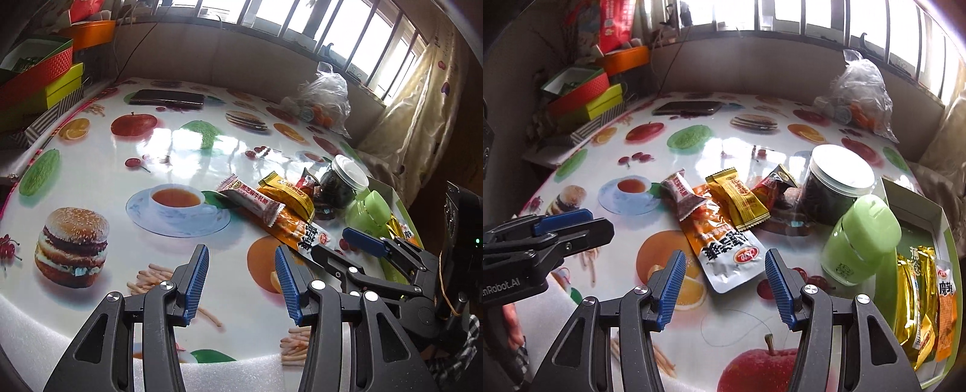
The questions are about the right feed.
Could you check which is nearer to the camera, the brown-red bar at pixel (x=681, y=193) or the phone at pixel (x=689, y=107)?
the brown-red bar
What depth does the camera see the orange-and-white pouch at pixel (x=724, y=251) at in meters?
roughly 0.152 meters
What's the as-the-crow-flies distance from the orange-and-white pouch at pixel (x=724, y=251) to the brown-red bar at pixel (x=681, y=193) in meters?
roughly 0.074 meters
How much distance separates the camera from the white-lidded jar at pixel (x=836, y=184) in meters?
roughly 0.135 meters
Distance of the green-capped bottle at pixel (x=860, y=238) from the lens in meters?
roughly 0.098 meters
